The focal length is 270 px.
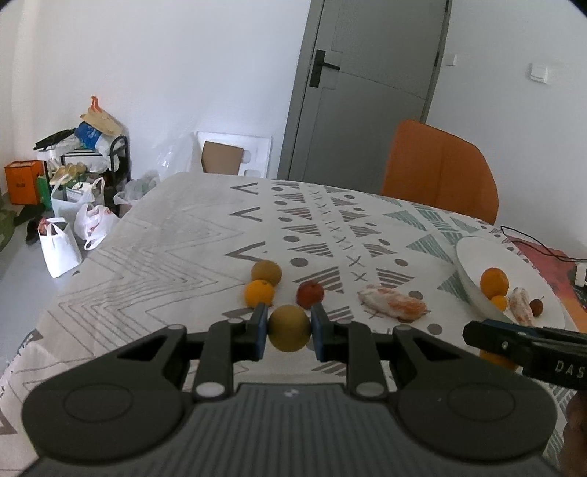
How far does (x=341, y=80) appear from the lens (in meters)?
1.388

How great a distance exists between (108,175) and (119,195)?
17.1 centimetres

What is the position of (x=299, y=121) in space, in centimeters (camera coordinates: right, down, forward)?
(5.0, -74.3, 151.9)

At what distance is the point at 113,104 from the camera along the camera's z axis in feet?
4.283

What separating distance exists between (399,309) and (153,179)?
5.335 ft

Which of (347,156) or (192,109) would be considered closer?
(192,109)

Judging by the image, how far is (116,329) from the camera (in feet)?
0.571

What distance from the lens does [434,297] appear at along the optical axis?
0.277 m

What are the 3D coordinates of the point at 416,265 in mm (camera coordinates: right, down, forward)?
(158, 25, 320)

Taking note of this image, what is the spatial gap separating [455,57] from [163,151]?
1862mm

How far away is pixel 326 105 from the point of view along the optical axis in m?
1.471

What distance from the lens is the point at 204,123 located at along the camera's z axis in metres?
1.478

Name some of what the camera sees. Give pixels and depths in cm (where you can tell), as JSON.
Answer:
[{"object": "cluttered rack", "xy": [77, 184], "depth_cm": 117.8}, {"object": "grey door", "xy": [371, 92], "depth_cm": 143.2}, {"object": "black cable", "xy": [557, 257]}, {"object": "small red fruit", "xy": [310, 294], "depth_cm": 23.4}, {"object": "orange chair", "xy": [438, 173], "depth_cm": 75.9}, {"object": "brown-green round fruit", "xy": [289, 327], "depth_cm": 12.7}]

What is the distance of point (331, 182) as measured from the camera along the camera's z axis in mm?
1752

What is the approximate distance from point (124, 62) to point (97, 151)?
1.932 feet

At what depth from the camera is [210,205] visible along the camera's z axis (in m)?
0.360

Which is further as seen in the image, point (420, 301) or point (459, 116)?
point (459, 116)

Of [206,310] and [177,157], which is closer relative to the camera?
[206,310]
